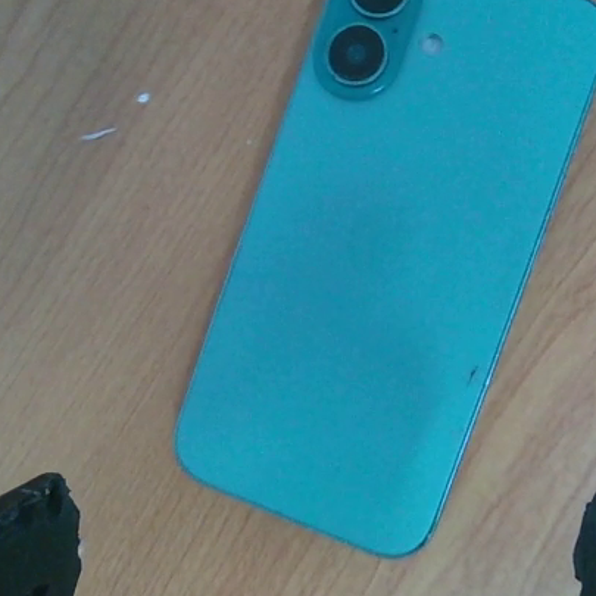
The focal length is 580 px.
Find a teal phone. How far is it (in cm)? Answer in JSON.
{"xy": [389, 255], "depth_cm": 14.7}
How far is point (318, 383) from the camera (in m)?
0.148
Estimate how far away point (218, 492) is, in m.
0.153
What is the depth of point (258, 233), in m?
0.152
